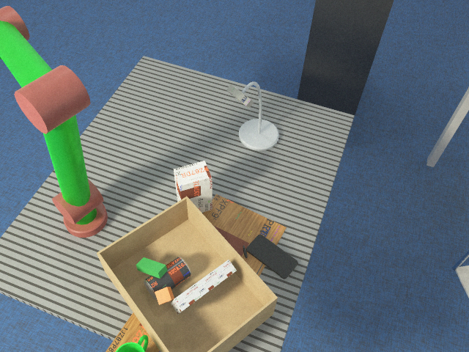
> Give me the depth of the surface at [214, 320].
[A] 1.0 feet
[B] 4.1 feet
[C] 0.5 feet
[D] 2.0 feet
B
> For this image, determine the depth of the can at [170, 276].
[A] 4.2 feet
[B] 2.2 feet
A
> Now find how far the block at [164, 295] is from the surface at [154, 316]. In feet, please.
0.4 feet
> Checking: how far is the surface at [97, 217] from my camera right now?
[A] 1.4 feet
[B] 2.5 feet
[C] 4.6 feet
C
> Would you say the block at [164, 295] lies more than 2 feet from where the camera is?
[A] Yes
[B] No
A
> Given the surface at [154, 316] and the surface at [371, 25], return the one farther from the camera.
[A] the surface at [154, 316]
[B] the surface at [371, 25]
B
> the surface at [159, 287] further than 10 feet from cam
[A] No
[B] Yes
A
